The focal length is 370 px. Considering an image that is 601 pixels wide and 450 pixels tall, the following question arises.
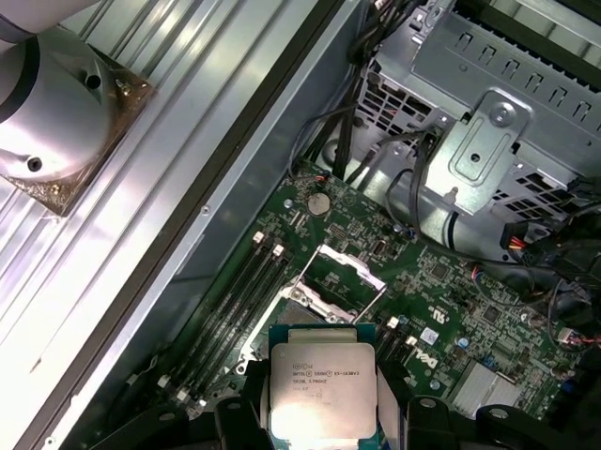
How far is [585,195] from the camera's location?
0.804 ft

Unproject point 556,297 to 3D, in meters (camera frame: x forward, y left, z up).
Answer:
(0.311, -0.216, -0.057)

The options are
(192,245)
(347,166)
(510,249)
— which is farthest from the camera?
(347,166)

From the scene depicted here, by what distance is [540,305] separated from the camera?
1.046 ft

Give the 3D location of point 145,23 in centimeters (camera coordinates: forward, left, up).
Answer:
(37.7, 15.9, 21.1)

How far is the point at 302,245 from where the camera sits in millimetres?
335

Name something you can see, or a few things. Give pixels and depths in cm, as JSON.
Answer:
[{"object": "metal drive cage", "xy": [499, 142], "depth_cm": 25.4}, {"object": "cpu cover", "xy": [345, 275], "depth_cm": 33.1}]

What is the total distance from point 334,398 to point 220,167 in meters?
0.121

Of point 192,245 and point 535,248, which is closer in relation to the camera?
point 192,245

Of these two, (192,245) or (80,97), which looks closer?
(192,245)

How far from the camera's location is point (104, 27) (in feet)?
1.238

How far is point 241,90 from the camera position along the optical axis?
0.370m

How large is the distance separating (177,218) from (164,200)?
19.3 cm

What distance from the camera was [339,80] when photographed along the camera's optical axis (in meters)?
0.322

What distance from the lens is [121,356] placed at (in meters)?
0.189

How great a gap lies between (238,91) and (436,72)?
0.194 metres

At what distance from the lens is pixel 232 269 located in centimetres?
33.4

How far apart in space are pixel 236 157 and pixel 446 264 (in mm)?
225
